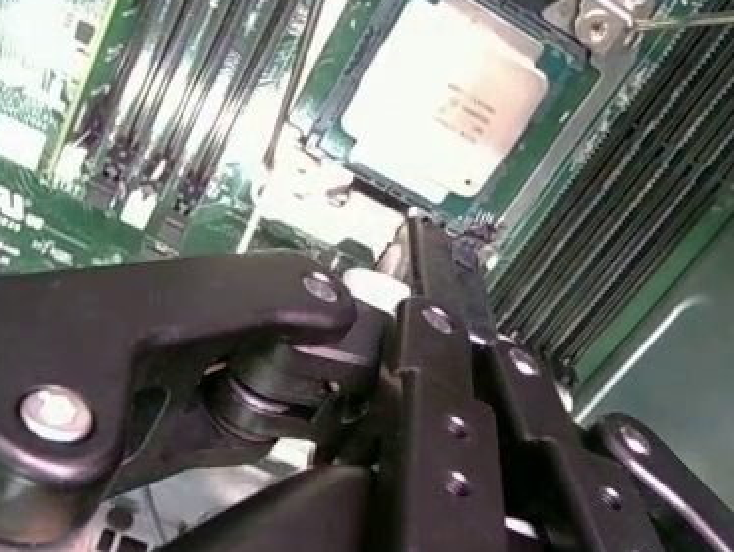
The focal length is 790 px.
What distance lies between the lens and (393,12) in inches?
7.72

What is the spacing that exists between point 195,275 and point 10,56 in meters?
0.139

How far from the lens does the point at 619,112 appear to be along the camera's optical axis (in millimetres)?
211

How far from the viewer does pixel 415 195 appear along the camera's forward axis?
0.217 metres

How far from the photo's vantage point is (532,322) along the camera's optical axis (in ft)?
0.787

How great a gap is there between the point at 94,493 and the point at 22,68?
170 millimetres

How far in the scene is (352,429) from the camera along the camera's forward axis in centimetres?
11.4

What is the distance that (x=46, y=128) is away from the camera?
0.215 metres

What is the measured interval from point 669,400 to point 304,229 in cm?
11.4

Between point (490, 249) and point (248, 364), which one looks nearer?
point (248, 364)

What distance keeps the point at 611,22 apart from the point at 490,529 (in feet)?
0.504

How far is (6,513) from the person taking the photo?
65mm

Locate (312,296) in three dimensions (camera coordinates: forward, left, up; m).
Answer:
(0.110, 0.008, -0.003)

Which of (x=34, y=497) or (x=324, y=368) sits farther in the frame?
(x=324, y=368)

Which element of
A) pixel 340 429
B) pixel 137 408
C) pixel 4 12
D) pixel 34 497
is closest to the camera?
pixel 34 497

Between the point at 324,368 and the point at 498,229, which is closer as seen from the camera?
the point at 324,368

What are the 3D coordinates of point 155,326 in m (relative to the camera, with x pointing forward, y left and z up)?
(0.087, 0.024, -0.006)

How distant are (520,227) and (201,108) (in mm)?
95

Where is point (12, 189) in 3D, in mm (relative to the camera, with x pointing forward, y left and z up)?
(224, 101, 24)

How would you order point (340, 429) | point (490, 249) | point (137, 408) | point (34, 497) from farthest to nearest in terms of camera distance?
point (490, 249), point (340, 429), point (137, 408), point (34, 497)

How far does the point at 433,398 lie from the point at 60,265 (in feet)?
0.569

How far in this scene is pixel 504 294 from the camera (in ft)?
0.771

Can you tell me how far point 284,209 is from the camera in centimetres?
22.3
